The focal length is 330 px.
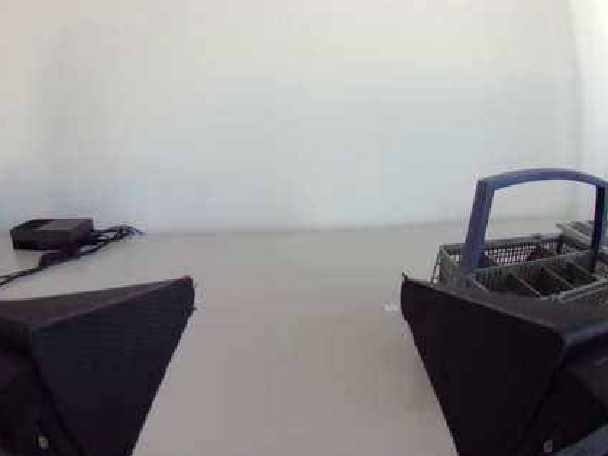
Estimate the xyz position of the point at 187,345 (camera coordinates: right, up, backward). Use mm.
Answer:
(-144, -150, -376)

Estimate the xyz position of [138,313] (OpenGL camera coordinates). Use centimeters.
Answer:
(-4.1, -2.2, -7.2)

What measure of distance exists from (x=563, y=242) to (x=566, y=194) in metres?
0.74

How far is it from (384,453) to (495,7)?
40.76 inches

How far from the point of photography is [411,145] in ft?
2.54

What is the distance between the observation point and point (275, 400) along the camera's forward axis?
11.60 inches

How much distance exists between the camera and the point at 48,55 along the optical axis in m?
0.63

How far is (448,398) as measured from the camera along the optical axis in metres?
0.07

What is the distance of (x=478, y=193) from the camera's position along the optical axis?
10.54 inches

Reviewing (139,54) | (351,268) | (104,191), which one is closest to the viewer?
(351,268)

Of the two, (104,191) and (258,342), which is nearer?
(258,342)

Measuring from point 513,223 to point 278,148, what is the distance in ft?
2.23

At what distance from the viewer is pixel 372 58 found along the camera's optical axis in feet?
2.31

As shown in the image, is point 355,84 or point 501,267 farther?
point 355,84

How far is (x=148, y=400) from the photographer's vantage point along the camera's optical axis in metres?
0.07

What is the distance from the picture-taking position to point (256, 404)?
289mm

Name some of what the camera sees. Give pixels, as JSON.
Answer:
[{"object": "basket", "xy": [501, 261]}]

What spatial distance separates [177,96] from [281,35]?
0.29 metres
